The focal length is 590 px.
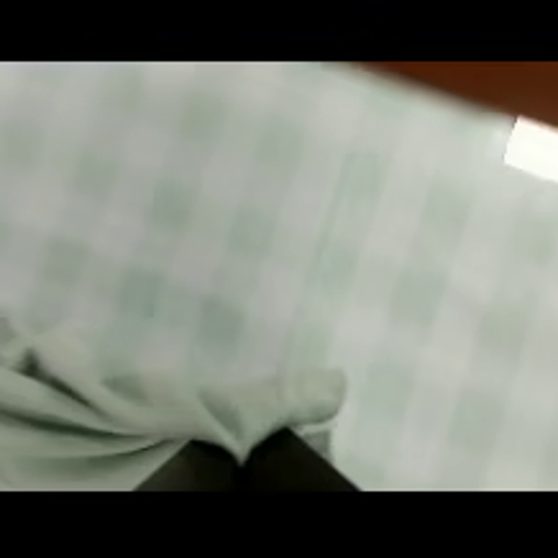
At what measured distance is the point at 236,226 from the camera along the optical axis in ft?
1.532

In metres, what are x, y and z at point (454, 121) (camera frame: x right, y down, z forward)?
(0.142, -0.128, 0.498)

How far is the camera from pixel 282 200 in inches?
18.66

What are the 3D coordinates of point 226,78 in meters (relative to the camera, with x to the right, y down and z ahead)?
(-0.044, -0.166, 0.493)

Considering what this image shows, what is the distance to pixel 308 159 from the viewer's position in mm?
482

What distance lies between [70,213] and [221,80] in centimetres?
16.6

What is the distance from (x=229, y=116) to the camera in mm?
486

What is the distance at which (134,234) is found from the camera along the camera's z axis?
459 millimetres

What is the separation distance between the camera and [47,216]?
45.6 cm

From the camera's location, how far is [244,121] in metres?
0.486

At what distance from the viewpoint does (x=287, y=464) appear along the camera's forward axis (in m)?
0.143

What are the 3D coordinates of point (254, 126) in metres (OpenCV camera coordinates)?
(-0.020, -0.124, 0.485)

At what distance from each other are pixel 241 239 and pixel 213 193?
1.74 inches

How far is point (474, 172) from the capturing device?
0.489m
